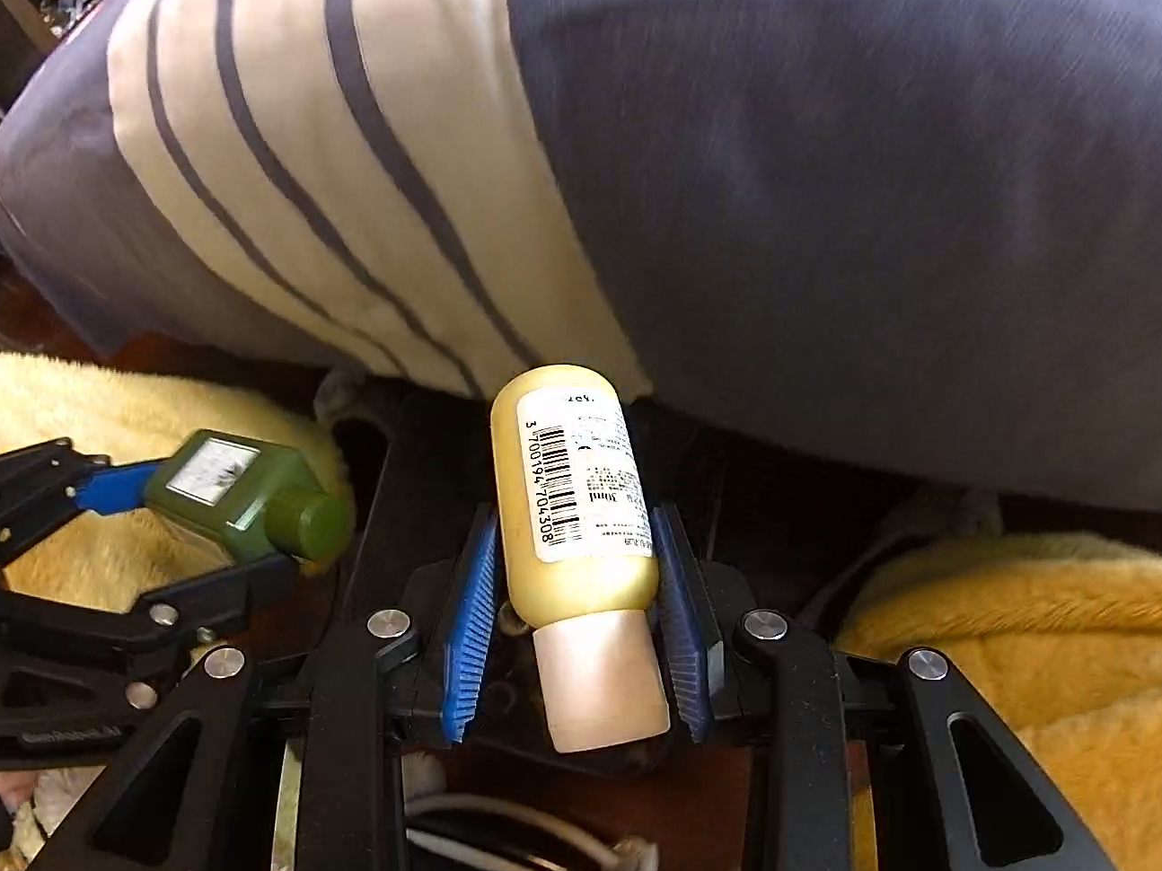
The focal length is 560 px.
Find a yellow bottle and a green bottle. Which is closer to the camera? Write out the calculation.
Yellow bottle: at (579, 551), depth ≈ 9.7 cm
Green bottle: at (245, 495), depth ≈ 14.0 cm
Compare the depths: 9.7 < 14.0
Closer: yellow bottle
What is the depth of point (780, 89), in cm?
8.8
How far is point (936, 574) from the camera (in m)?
0.250
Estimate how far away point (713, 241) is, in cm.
12.9
